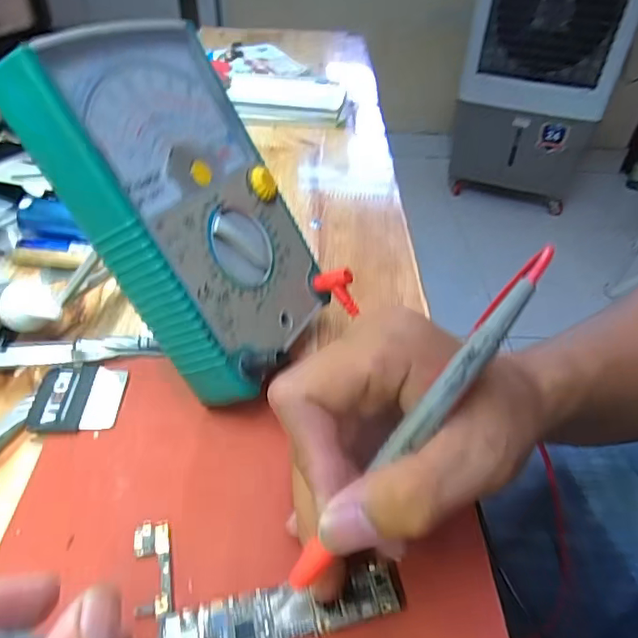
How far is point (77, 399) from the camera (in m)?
0.251
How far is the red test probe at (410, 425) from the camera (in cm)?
16.7
